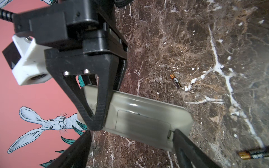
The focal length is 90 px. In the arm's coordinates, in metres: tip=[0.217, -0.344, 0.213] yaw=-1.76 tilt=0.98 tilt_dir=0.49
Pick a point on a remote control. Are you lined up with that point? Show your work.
Remote control: pixel (145, 120)
Going straight down, the gripper lands at: (136, 133)
Offset right in the image ≈ 0.011 m
Offset up in the image ≈ 0.012 m
Image right, in the arm's axes = (cos(yaw), sin(yaw)) = (cos(-1.76), sin(-1.76)) = (-0.188, -0.982)
Image up, in the arm's axes = (-sin(yaw), cos(yaw)) = (0.982, -0.188)
Move = offset right · image right + offset up · image up = 0.011 · (-0.188, -0.982) + 0.012 · (0.982, -0.188) = (0.010, -0.013) m
Target = tip + move = (0.217, -0.344) + (0.010, -0.013) = (0.227, -0.357) m
Distance to move = √(0.010² + (-0.013)²) = 0.016 m
Lined up (within 0.02 m)? 0.016 < 0.02, so yes
